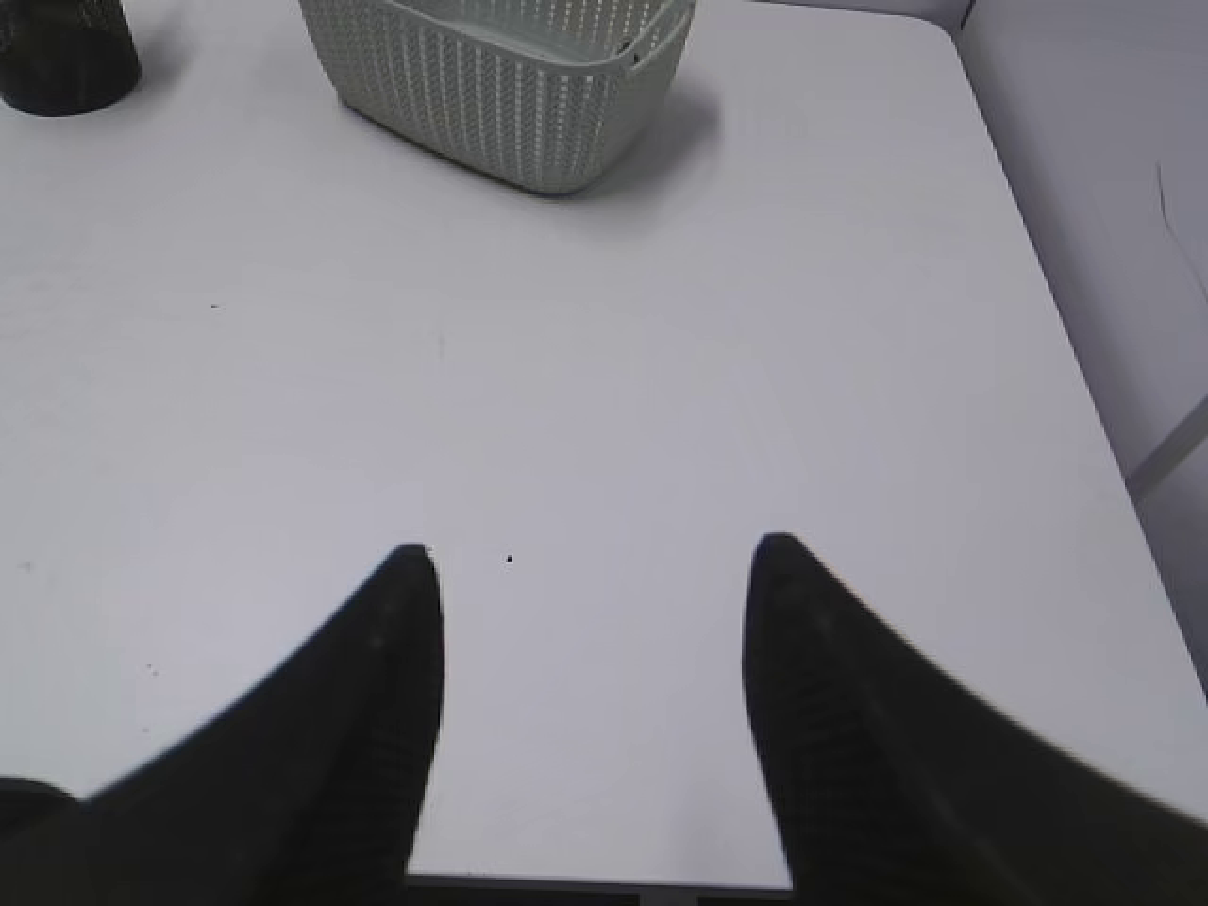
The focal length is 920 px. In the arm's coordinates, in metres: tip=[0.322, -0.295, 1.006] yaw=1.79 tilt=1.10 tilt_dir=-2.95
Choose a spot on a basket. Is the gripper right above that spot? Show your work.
Basket: at (531, 93)
Spot straight below the gripper: below the image
Offset right in the image ≈ -0.019 m
Offset up in the image ≈ 0.355 m
Image right, in the arm's axes = (cos(yaw), sin(yaw)) = (cos(1.79), sin(1.79)) = (-0.217, 0.976)
Image up, in the arm's axes = (-sin(yaw), cos(yaw)) = (-0.976, -0.217)
Move = offset right · image right + offset up · image up = -0.019 · (-0.217, 0.976) + 0.355 · (-0.976, -0.217) = (-0.342, -0.096) m
New position = tip + move = (0.322, -0.295) + (-0.342, -0.096) = (-0.020, -0.391) m
Distance to move = √((-0.342)² + (-0.096)²) = 0.355 m
Lined up (within 0.02 m)? 0.355 ≥ 0.02, so no
